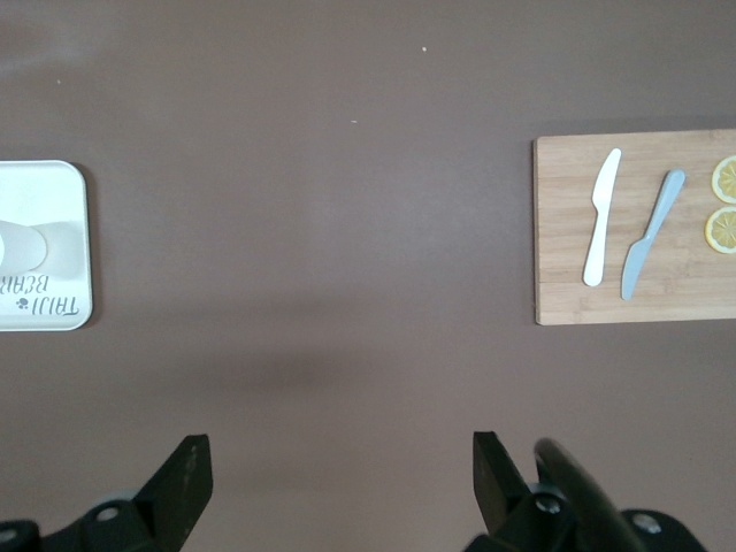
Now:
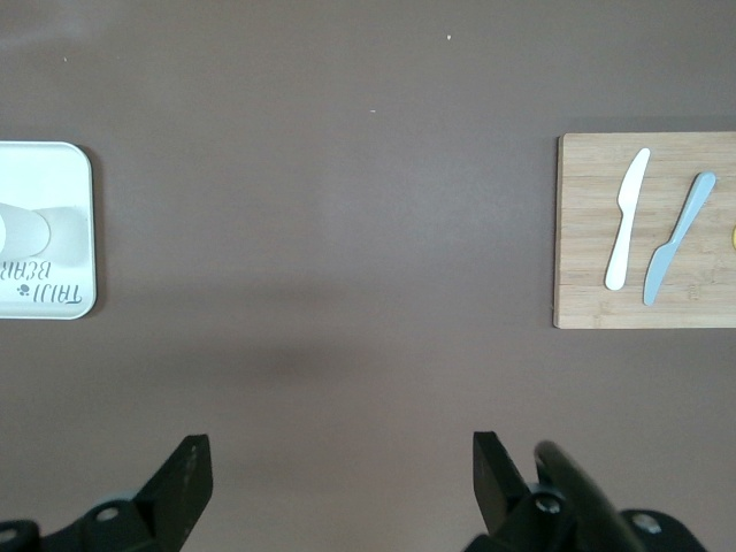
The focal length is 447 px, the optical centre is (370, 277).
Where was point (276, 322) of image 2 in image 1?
[267, 327]
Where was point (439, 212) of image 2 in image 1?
[421, 216]
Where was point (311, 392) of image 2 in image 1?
[302, 395]
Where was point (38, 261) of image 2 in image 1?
[36, 275]
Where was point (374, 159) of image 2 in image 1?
[356, 167]
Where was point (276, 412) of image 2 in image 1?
[269, 415]
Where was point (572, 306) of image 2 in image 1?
[552, 303]
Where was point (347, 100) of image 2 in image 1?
[329, 112]
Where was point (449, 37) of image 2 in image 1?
[424, 49]
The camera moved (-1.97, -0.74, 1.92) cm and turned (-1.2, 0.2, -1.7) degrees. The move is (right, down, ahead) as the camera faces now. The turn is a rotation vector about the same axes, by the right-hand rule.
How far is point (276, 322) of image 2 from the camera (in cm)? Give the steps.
Same point in image 1: (267, 327)
Lens distortion: small
Corrected for the turn = (267, 327) rotated by (1.2, -0.2, 1.7) degrees = (264, 314)
Parallax in x = 264 - 276 = -12 px
Pixels from centre = 264 - 370 = -106 px
Depth = (focal length * move right - pixels from centre * move ahead) / parallax = (447 * (-1.97) - (-106) * 1.92) / (-12) = (-880.59 - (-203.52)) / (-12) = -677.07 / (-12) = 56.4 cm
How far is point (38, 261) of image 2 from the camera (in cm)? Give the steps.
Same point in image 1: (36, 275)
Lens distortion: small
Corrected for the turn = (36, 275) rotated by (1.2, -0.2, 1.7) degrees = (34, 256)
Parallax in y = 256 - 261 = -5 px, too small to triangulate
Depth by eye: about 56.3 cm
